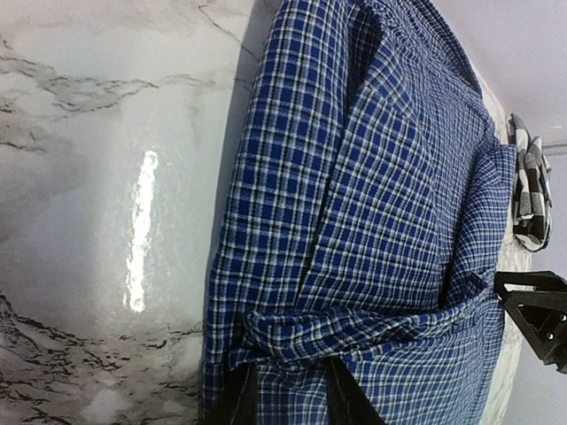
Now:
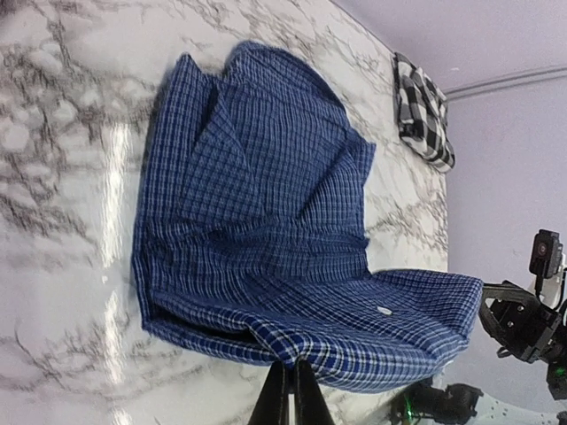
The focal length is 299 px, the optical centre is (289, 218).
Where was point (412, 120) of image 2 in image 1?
[532, 216]
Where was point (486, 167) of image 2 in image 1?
out of view
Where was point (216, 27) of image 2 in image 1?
hidden
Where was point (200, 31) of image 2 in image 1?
hidden
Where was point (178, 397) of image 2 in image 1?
out of view
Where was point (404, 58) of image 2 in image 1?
[521, 123]
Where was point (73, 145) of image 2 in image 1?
out of view
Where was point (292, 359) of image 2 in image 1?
on the gripper
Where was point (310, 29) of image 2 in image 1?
hidden
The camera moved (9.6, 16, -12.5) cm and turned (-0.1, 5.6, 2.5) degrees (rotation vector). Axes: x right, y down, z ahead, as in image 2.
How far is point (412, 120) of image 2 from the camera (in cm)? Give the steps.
Same point in image 1: (532, 216)
Lens distortion: too large to triangulate
Depth ≈ 49.8 cm
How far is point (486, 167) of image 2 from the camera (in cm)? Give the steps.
Same point in image 1: out of view, so can't triangulate
Depth ≈ 66.1 cm
